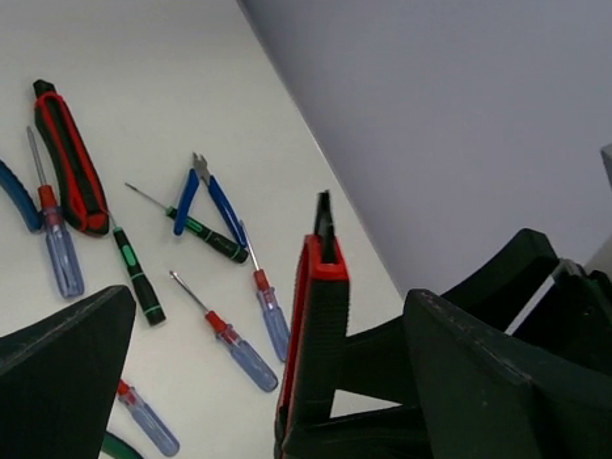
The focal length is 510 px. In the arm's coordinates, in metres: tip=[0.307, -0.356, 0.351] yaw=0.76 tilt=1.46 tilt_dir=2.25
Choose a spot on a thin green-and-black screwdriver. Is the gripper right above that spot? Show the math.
Thin green-and-black screwdriver: pixel (207, 235)
Spot straight below the gripper: (1, 444)
Error right in the image ≈ 0.135 m
Error up in the image ≈ 0.219 m
Image right, in the arm's axes = (cos(yaw), sin(yaw)) = (cos(0.76), sin(0.76)) = (0.725, 0.689)
Image up, in the arm's axes = (-sin(yaw), cos(yaw)) = (-0.689, 0.725)
Move = error right · image right + error up · image up = 0.135 · (0.725, 0.689) + 0.219 · (-0.689, 0.725) = (-0.053, 0.252) m
New position = tip + move = (0.307, -0.356) + (-0.053, 0.252) = (0.254, -0.104) m
Length of the move = √((-0.053)² + 0.252²) = 0.258 m
Lined up (within 0.02 m)? 0.258 ≥ 0.02, so no
